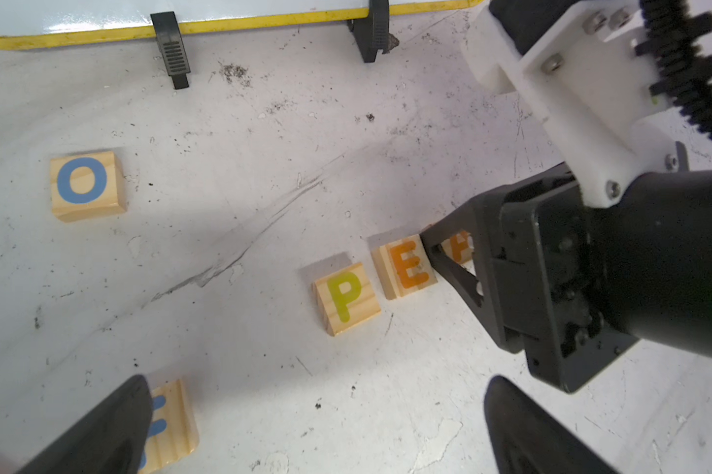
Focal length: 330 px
Query: I'm aiming for the block at pixel 88,175: left or right from here?
(1) right
(2) left
Result: 2
Query: Tool tip moves 5.5 centimeters along its heading. Still short of the block at pixel 88,175 afterwards?
(1) Yes
(2) No
Result: 1
Query: Wrist camera view: which way, up or down, to aim the gripper at the block at pixel 88,175?
(1) down
(2) up
Result: 2
